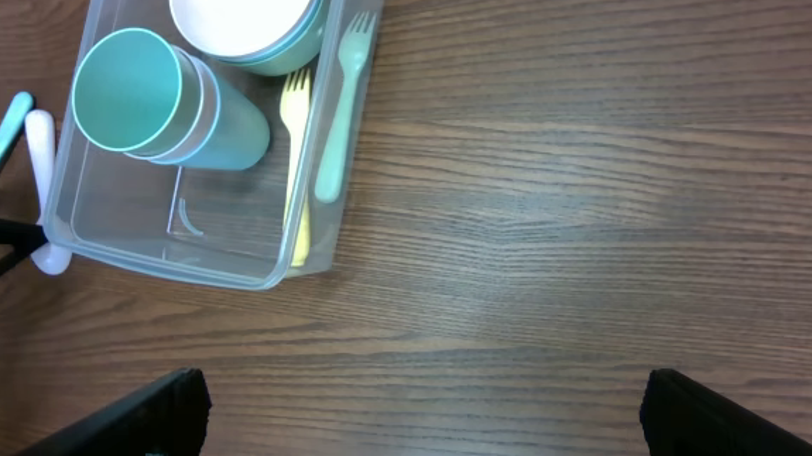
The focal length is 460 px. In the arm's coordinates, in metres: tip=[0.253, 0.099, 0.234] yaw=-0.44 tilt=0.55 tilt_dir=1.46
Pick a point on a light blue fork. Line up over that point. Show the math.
Light blue fork: pixel (355, 48)
Spot straight below the gripper: (486, 306)
Gap right in the picture ≈ -0.083 m
Gap up in the picture ≈ 0.177 m
Picture right, in the arm's axes = (cos(yaw), sin(yaw)) = (cos(-0.44), sin(-0.44)) = (0.905, -0.426)
Picture up, in the arm's axes = (-sin(yaw), cos(yaw)) = (0.426, 0.905)
Move = gap right · picture right + gap up · picture up = -0.083 · (0.905, -0.426) + 0.177 · (0.426, 0.905) = (0.000, 0.196) m
New position = tip + move = (0.253, 0.099) + (0.000, 0.196) = (0.253, 0.295) m
Length of the move = √(0.000² + 0.196²) = 0.196 m
Lined up before moving (within 0.02 m)? 0.196 ≥ 0.02, so no
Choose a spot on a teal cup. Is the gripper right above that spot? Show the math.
Teal cup: pixel (134, 91)
Spot straight below the gripper: (486, 306)
Gap right in the picture ≈ -0.226 m
Gap up in the picture ≈ 0.145 m
Picture right, in the arm's axes = (cos(yaw), sin(yaw)) = (cos(-0.44), sin(-0.44)) = (0.905, -0.426)
Picture up, in the arm's axes = (-sin(yaw), cos(yaw)) = (0.426, 0.905)
Move = gap right · picture right + gap up · picture up = -0.226 · (0.905, -0.426) + 0.145 · (0.426, 0.905) = (-0.143, 0.228) m
New position = tip + move = (0.253, 0.099) + (-0.143, 0.228) = (0.110, 0.327) m
Length of the move = √((-0.143)² + 0.228²) = 0.269 m
Lined up (within 0.02 m)? 0.269 ≥ 0.02, so no
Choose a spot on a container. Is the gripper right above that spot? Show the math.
Container: pixel (194, 228)
Spot straight below the gripper: (486, 306)
Gap right in the picture ≈ -0.249 m
Gap up in the picture ≈ 0.062 m
Picture right, in the arm's axes = (cos(yaw), sin(yaw)) = (cos(-0.44), sin(-0.44)) = (0.905, -0.426)
Picture up, in the arm's axes = (-sin(yaw), cos(yaw)) = (0.426, 0.905)
Move = gap right · picture right + gap up · picture up = -0.249 · (0.905, -0.426) + 0.062 · (0.426, 0.905) = (-0.199, 0.162) m
New position = tip + move = (0.253, 0.099) + (-0.199, 0.162) = (0.054, 0.261) m
Length of the move = √((-0.199)² + 0.162²) = 0.257 m
Lined up (within 0.02 m)? 0.257 ≥ 0.02, so no
